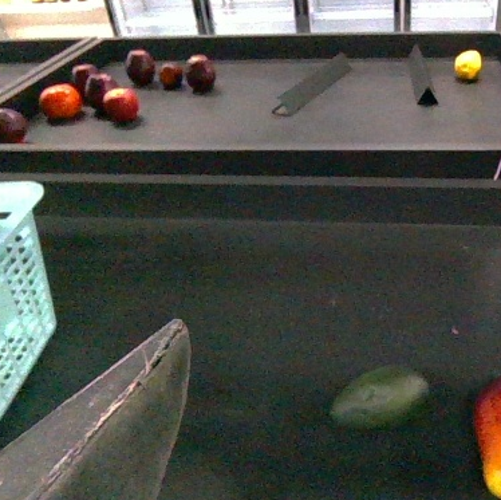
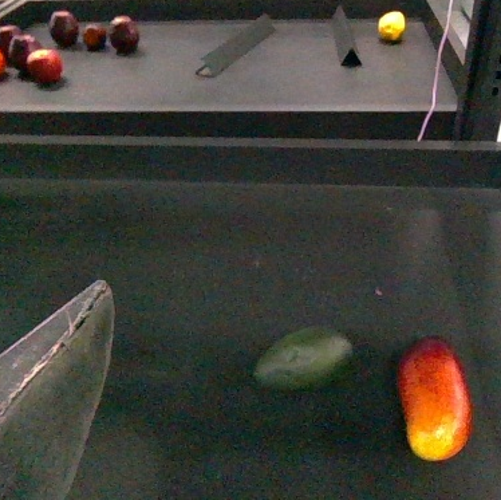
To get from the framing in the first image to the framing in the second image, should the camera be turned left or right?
right

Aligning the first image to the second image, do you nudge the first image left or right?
left

